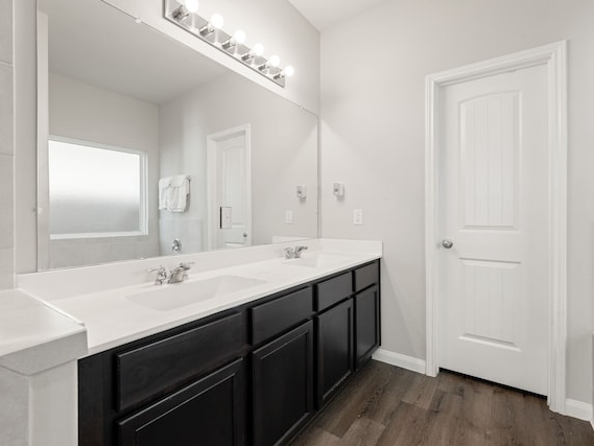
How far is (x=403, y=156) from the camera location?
7.25 feet

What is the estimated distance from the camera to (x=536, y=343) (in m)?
1.84

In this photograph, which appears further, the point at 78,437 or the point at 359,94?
the point at 359,94

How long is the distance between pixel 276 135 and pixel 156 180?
40.2 inches

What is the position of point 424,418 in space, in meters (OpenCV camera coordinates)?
(0.69, 1.06, 1.68)

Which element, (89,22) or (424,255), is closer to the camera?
(89,22)

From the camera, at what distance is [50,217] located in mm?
1131

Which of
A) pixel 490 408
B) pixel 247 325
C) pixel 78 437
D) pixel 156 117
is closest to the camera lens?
pixel 78 437

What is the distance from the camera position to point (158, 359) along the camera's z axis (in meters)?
0.87

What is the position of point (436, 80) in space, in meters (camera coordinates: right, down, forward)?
(0.94, -0.95, 2.08)

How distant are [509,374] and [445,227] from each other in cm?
99

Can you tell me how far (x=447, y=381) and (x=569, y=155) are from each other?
1.54m

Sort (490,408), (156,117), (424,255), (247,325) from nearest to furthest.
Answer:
(247,325)
(156,117)
(490,408)
(424,255)

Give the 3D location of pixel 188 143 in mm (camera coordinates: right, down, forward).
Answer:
(-563, -412, 1613)

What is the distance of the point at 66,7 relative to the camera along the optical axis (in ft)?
3.83

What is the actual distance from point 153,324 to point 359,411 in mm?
1390

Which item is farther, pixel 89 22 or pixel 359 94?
pixel 359 94

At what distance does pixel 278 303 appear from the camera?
1.31 m

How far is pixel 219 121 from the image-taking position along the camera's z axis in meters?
1.80

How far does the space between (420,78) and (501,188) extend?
916mm

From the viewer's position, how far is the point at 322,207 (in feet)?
8.57

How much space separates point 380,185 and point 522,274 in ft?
3.44

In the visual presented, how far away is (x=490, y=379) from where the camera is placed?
200cm
